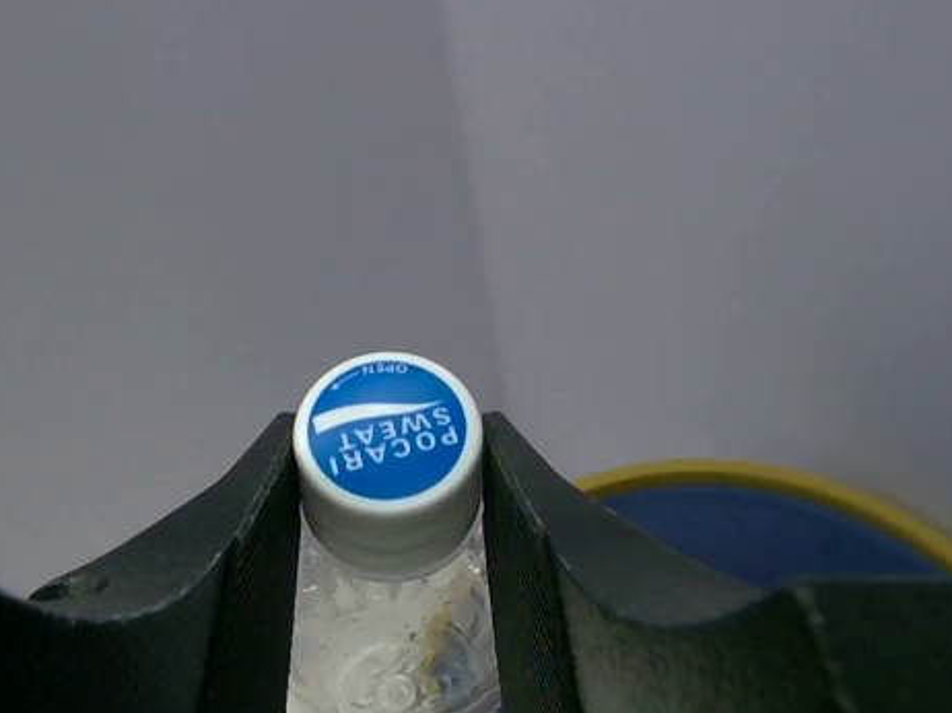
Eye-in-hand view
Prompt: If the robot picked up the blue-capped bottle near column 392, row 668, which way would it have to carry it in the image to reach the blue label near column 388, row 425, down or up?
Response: Up

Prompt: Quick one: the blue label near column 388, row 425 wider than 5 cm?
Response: No

